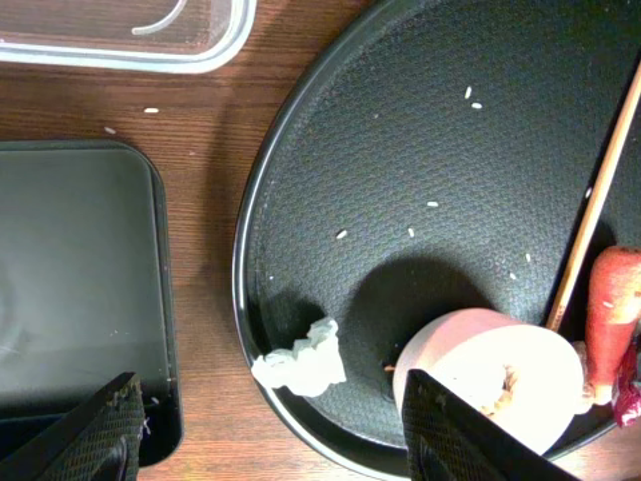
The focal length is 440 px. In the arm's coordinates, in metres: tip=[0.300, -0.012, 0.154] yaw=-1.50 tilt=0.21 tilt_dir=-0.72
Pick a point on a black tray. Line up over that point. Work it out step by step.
Black tray: pixel (379, 144)
Where the gripper would land: (234, 222)
Error right in the picture ≈ 0.084 m
Error up in the picture ≈ 0.039 m
Picture right, in the arm's axes = (cos(yaw), sin(yaw)) = (cos(-1.50), sin(-1.50)) = (0.071, -0.997)
Picture up, in the arm's axes = (-sin(yaw), cos(yaw)) = (0.997, 0.071)
Move = error right × picture right + error up × picture up = 0.084 × (0.071, -0.997) + 0.039 × (0.997, 0.071) = (0.045, -0.081) m
New position = tip + move = (0.300, -0.012) + (0.045, -0.081) = (0.345, -0.093) m
Distance to move = √(0.045² + (-0.081)²) = 0.093 m
Lined up before the move (within 0.02 m)? 0.093 ≥ 0.02, so no
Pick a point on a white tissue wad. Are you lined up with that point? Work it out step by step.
White tissue wad: pixel (306, 368)
Where the gripper would land: (234, 222)
Error right in the picture ≈ 0.041 m
Error up in the picture ≈ -0.089 m
Picture right, in the arm's axes = (cos(yaw), sin(yaw)) = (cos(-1.50), sin(-1.50)) = (0.071, -0.997)
Picture up, in the arm's axes = (-sin(yaw), cos(yaw)) = (0.997, 0.071)
Move = error right × picture right + error up × picture up = 0.041 × (0.071, -0.997) + (-0.089) × (0.997, 0.071) = (-0.086, -0.047) m
New position = tip + move = (0.300, -0.012) + (-0.086, -0.047) = (0.214, -0.059) m
Distance to move = √((-0.086)² + (-0.047)²) = 0.098 m
Lined up (within 0.02 m)? 0.098 ≥ 0.02, so no
